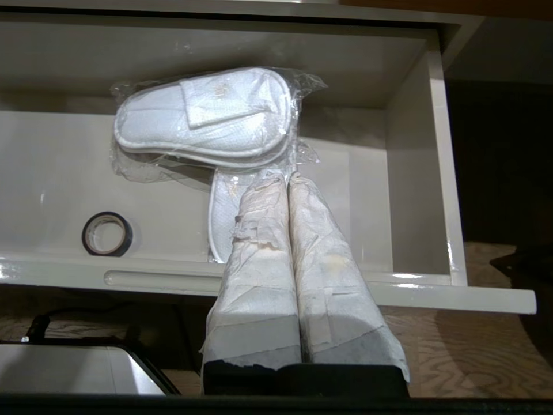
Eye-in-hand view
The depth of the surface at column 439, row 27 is 16.3 inches.
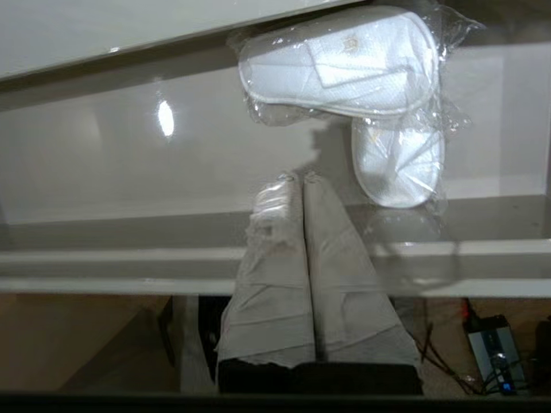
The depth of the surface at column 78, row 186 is 27.2 inches.
